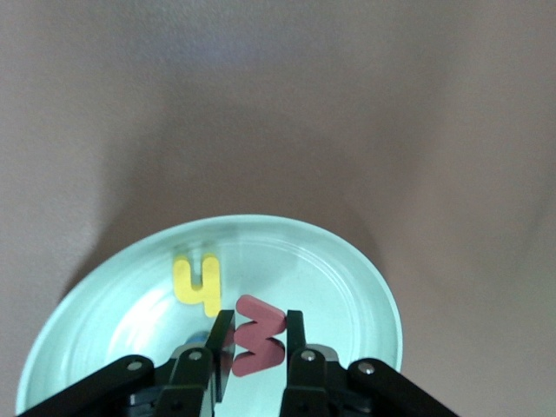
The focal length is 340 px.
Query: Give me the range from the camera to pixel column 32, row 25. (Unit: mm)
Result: 138 mm
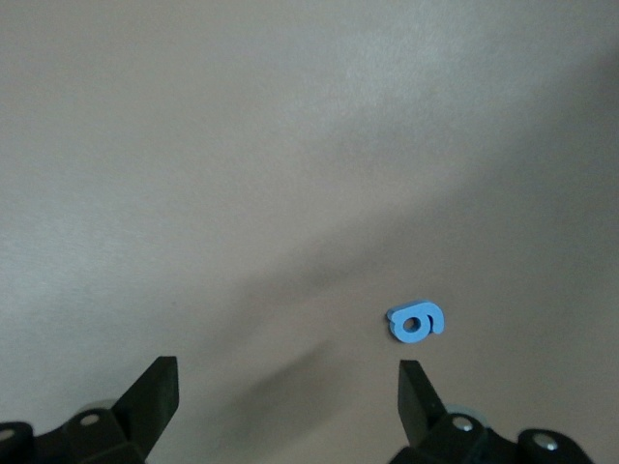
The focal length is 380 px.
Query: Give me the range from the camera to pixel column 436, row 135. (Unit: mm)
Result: 233 mm
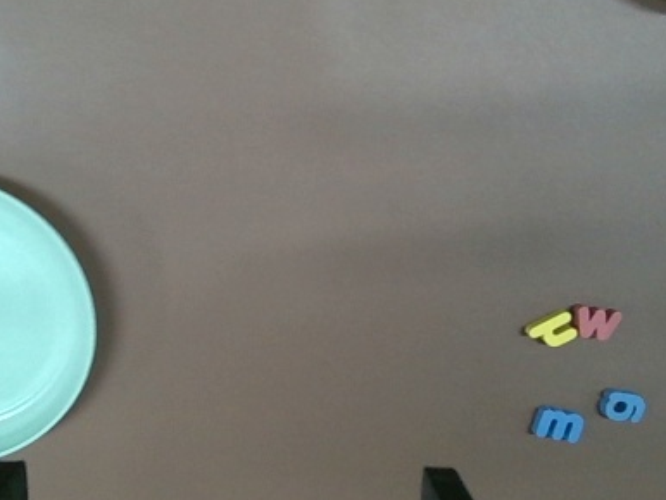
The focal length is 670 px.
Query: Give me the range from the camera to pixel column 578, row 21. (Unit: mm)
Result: 473 mm
